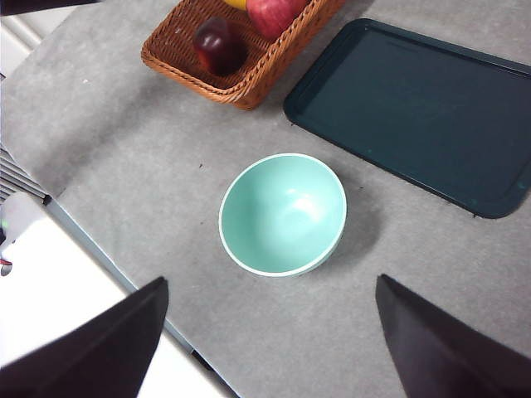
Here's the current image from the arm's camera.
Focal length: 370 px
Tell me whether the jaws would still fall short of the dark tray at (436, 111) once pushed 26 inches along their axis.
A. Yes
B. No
B
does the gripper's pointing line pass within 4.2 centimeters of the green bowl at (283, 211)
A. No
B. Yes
A
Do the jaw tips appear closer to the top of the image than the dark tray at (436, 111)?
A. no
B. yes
A
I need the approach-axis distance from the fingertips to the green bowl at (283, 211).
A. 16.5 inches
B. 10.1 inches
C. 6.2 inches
B
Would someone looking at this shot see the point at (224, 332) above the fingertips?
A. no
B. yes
A
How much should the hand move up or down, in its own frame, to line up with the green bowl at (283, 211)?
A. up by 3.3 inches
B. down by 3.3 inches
B
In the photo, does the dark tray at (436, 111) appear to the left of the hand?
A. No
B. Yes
A
